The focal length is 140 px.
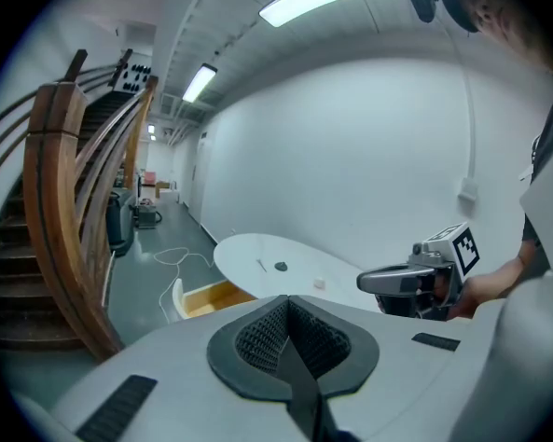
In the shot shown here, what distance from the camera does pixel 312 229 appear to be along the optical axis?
936mm

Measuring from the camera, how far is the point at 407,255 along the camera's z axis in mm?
541

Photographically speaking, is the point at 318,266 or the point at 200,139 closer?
the point at 318,266

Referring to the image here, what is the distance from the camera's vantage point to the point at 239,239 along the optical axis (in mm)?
746

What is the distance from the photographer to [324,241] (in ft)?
2.864

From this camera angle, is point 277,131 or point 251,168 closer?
point 277,131

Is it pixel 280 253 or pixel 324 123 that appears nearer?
pixel 280 253

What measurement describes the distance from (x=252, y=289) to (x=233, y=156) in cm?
170.6

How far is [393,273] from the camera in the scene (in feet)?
0.482

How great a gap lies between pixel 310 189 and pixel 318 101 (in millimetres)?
721

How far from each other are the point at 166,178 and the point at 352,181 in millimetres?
6768

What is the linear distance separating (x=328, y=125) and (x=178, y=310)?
123.6cm

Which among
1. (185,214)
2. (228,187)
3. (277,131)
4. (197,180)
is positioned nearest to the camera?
(277,131)

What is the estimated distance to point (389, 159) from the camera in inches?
23.65

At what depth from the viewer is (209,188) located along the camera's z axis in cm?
221.1

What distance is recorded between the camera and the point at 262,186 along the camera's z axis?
4.251 ft

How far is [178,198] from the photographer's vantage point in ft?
14.280

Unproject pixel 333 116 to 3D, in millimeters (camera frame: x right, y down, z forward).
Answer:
(382, -733, 811)

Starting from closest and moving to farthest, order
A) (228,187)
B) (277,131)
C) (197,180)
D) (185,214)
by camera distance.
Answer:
(277,131) → (228,187) → (197,180) → (185,214)

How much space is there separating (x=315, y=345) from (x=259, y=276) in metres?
0.448

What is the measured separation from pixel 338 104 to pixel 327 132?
23.2cm

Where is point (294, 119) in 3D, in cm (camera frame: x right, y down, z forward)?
(13.8, -85.1, 104.1)

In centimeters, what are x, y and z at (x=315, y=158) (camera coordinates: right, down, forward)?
(26.8, -43.4, 91.8)
